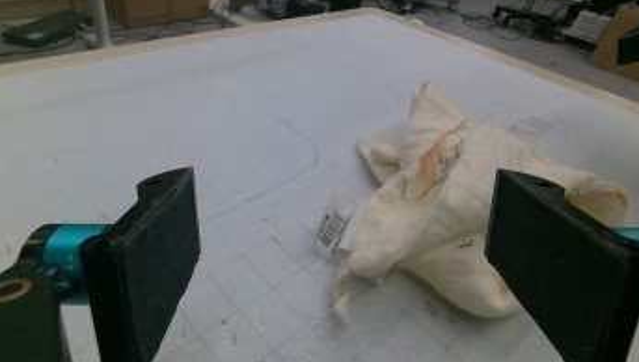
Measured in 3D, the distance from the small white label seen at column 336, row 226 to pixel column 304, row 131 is 10.9 cm.
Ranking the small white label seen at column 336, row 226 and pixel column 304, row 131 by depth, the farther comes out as pixel column 304, row 131.
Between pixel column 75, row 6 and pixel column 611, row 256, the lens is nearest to pixel column 611, row 256.
